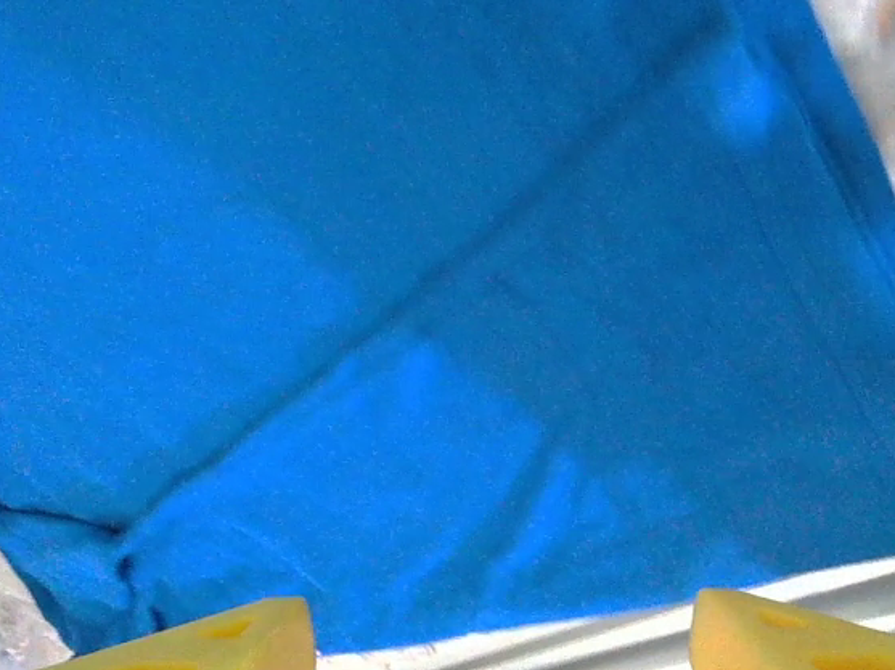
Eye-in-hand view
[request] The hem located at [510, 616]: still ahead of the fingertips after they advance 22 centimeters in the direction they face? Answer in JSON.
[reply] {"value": false}
